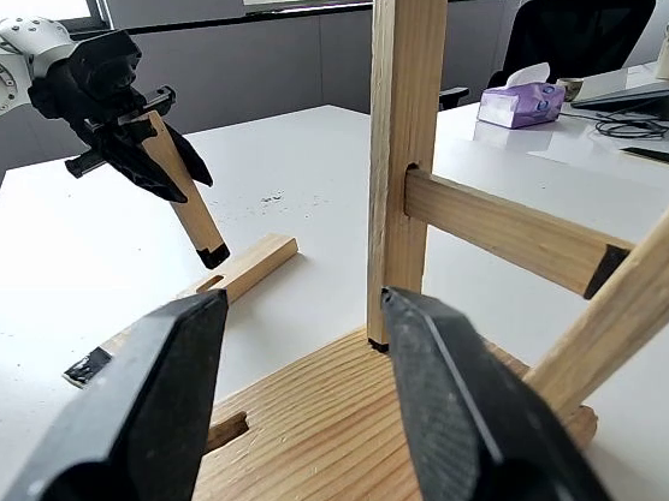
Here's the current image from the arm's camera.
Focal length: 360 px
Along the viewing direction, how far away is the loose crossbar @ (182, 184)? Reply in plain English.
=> From the lens, the loose crossbar @ (182, 184) is about 32.6 cm away.
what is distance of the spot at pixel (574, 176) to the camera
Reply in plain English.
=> The spot at pixel (574, 176) is at a depth of 52.8 cm.
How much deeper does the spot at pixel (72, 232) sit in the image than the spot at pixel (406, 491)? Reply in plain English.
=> The additional distance from the camera to the spot at pixel (72, 232), beyond the spot at pixel (406, 491), is 30.6 cm.
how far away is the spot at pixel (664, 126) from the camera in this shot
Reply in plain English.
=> Along the camera's viewing axis, the spot at pixel (664, 126) is 67.1 cm out.
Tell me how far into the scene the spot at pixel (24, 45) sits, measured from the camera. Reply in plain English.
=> The spot at pixel (24, 45) lies at roughly 29.4 cm from the camera.
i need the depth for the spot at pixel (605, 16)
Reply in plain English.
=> The depth at the spot at pixel (605, 16) is 137.2 cm.
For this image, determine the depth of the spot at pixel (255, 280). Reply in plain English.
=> The camera's distance to the spot at pixel (255, 280) comes out to 35.4 cm.
